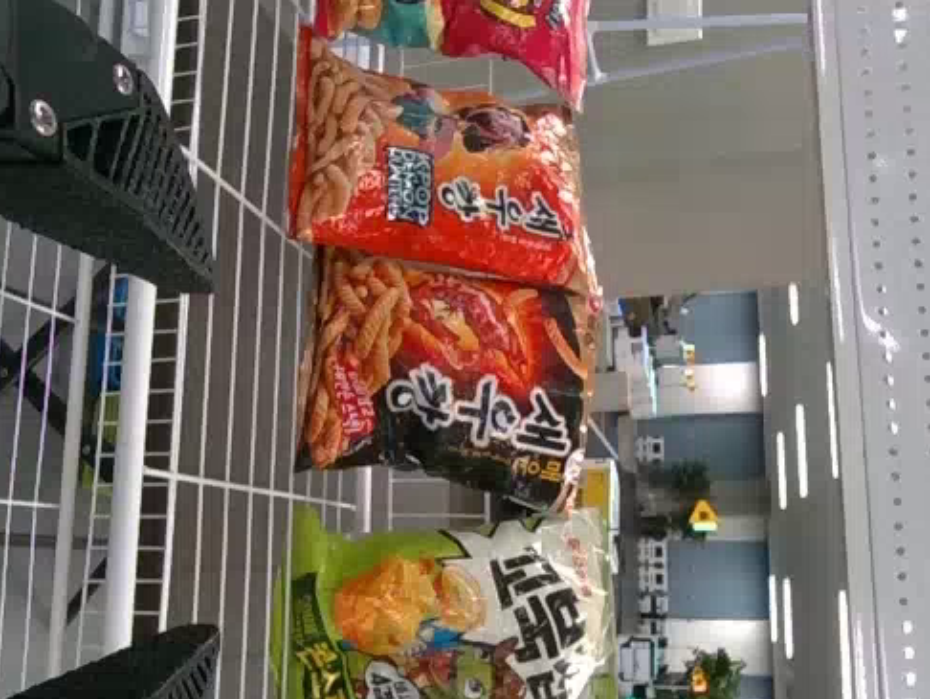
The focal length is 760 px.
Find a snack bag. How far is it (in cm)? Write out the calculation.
Pixel: (429, 636)
Edges: (273, 641), (611, 620)
Size in the image = √((611 - 273)² + (641 - 620)²) = 339 px
True size ≈ 22.5 cm
Depth = focal length · true size / size in the image = 760 · 22.5 / 339 = 50.4 cm
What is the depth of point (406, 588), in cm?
47.9
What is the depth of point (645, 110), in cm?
164.5
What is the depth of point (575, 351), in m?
0.54
